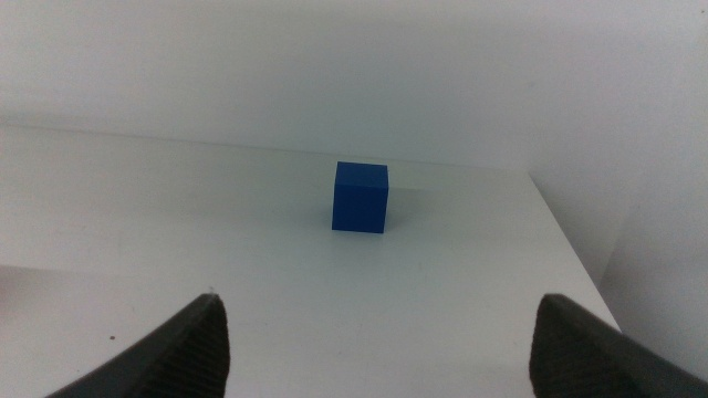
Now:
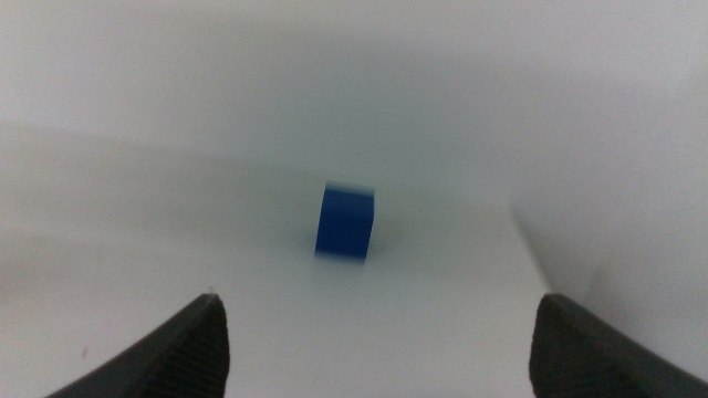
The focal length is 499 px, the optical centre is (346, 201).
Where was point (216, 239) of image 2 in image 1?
[232, 222]
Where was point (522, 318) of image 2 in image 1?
[545, 283]
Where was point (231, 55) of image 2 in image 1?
[234, 36]
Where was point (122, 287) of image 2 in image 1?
[143, 275]
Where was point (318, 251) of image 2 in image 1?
[334, 228]
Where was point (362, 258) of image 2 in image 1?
[379, 232]
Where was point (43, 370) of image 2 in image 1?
[71, 359]
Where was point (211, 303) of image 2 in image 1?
on the gripper
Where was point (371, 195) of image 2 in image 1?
[384, 168]
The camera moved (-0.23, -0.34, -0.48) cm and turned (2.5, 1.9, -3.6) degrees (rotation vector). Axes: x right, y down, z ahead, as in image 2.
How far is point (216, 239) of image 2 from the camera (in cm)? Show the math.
In image 1: (232, 222)
Lens distortion: small
Without the rotation = (232, 222) rotated by (-2.5, -1.9, 3.6) degrees = (212, 236)
Shift in x = 212 - 216 = -4 px, too small to triangulate
Depth ≈ 49.0 cm
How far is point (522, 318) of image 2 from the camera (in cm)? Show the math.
In image 1: (545, 283)
Lens distortion: small
Without the rotation = (545, 283) rotated by (-2.5, -1.9, 3.6) degrees = (522, 316)
Shift in y = 316 - 318 = -2 px, too small to triangulate
Depth ≈ 45.6 cm
